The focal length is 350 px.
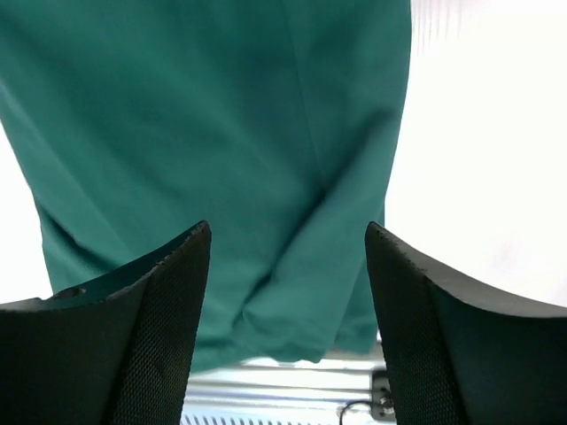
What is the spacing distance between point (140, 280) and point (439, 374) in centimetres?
7.5

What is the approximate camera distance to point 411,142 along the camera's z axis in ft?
0.79

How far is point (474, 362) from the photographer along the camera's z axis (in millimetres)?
62

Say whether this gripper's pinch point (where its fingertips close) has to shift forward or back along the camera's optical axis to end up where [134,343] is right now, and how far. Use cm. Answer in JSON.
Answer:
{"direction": "back", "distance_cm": 7.0}

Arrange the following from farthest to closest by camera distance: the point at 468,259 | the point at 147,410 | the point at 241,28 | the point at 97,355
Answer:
the point at 468,259, the point at 241,28, the point at 147,410, the point at 97,355

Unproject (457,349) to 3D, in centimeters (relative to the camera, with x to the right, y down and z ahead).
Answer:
(3.5, 3.0, 6.8)

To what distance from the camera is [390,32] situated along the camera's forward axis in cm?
19.4

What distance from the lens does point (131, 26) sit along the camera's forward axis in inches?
8.17

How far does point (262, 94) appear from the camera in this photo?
216 millimetres

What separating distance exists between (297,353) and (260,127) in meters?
0.21

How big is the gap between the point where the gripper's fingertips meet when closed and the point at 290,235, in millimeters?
108

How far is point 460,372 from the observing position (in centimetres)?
6.7

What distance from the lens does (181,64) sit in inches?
8.34

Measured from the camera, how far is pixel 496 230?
0.856ft

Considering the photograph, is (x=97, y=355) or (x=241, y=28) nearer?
(x=97, y=355)

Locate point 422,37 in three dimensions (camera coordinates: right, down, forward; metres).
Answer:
(0.087, -0.105, 0.216)

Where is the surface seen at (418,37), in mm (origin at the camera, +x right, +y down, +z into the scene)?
(85, -105, 216)

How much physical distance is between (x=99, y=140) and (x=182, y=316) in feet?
0.58

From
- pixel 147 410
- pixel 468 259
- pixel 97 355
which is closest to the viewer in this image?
pixel 97 355

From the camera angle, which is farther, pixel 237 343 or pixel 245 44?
pixel 237 343

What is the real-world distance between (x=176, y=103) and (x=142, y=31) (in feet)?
0.15

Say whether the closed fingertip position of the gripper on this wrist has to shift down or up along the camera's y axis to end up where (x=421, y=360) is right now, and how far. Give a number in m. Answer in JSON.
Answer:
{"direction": "down", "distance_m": 0.024}

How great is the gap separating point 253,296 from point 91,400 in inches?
8.76

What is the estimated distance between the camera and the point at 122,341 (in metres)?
0.07

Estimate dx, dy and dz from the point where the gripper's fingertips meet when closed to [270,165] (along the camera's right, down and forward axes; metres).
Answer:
(-0.009, -0.045, 0.090)

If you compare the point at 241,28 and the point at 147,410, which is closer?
the point at 147,410

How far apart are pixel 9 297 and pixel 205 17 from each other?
0.35 metres
